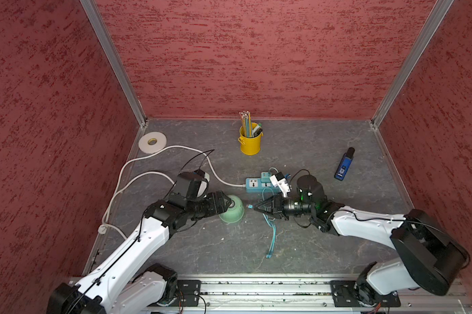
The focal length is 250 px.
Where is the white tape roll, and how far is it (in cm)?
(149, 145), 112.5 cm
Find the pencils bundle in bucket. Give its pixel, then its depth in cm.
(247, 133), 104.2 cm
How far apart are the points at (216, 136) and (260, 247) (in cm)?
54.7
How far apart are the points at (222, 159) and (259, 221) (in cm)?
32.1
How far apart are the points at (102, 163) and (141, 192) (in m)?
0.18
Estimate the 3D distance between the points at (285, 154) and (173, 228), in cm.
64.7
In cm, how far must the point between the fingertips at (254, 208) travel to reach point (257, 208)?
1.5
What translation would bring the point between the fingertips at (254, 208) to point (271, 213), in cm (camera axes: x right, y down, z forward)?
5.2, 0.5, -4.8
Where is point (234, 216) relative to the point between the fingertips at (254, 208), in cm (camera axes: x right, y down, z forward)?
-6.5, 3.4, 1.9
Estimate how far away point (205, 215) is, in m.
0.72
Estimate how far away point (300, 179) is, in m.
0.71
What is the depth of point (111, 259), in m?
0.46
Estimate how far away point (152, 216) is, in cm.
55.8
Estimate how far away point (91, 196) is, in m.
0.88
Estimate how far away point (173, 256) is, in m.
0.83
